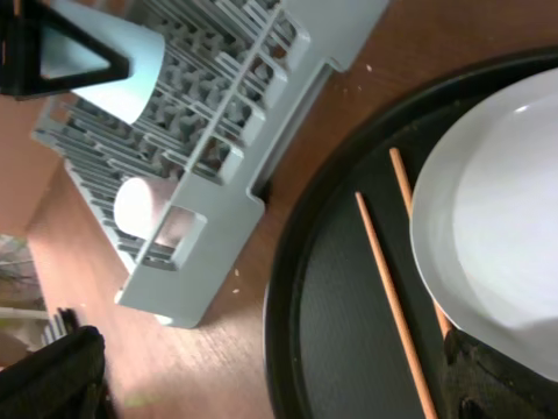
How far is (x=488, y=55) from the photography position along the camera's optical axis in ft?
0.970

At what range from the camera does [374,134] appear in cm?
32.2

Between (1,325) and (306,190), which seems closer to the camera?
(306,190)

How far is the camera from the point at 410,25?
0.348m

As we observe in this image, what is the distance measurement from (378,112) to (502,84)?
0.090 meters

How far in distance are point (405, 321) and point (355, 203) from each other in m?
0.106

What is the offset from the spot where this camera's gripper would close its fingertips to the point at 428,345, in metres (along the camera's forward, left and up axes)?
(0.168, -0.106, -0.059)

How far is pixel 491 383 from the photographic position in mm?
74

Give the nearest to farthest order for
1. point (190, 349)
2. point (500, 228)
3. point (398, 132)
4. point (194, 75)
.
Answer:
1. point (500, 228)
2. point (398, 132)
3. point (190, 349)
4. point (194, 75)

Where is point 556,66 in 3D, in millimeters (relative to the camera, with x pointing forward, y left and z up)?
(248, -181, 93)

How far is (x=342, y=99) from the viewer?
1.224 feet

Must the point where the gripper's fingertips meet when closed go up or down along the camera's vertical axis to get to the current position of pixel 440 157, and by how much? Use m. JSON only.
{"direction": "up", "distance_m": 0.072}

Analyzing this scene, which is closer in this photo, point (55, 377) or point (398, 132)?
point (55, 377)

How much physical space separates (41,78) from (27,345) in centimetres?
206.0

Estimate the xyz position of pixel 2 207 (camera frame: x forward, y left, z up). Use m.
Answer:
(0.777, 0.584, 0.004)

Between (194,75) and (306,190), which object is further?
(194,75)

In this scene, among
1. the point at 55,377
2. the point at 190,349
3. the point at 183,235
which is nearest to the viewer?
the point at 55,377

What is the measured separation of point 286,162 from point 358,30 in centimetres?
14.4

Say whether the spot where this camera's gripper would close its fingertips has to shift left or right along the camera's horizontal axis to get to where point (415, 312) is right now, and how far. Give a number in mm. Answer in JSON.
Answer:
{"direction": "right", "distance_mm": 101}

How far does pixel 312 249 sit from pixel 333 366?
0.099 m

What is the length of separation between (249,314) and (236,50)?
0.334m

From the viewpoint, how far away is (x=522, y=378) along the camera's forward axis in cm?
6.8

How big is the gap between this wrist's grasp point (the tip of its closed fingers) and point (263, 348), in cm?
24.3

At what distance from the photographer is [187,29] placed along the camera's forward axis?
57.0 centimetres

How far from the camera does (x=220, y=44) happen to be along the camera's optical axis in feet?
1.659

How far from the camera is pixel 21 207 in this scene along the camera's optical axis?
31.43 inches

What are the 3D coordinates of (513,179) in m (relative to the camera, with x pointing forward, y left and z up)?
(0.256, -0.157, 0.020)
